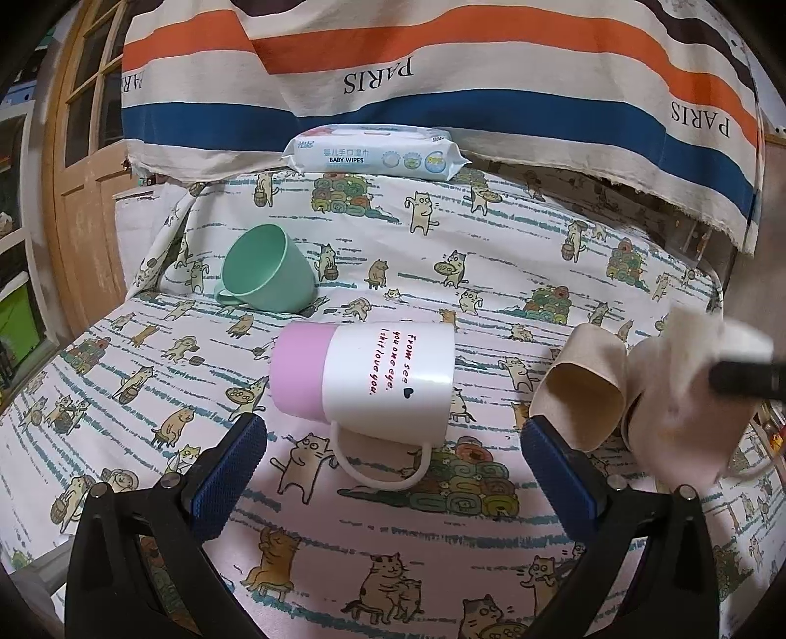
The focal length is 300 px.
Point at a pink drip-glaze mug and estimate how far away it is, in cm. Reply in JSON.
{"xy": [380, 380], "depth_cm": 15.7}
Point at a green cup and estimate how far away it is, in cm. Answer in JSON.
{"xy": [249, 269], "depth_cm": 32.6}
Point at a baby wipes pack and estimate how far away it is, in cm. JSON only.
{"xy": [372, 149], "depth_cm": 29.7}
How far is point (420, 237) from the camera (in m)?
0.346
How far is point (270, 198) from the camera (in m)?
0.334
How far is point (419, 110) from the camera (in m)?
0.342
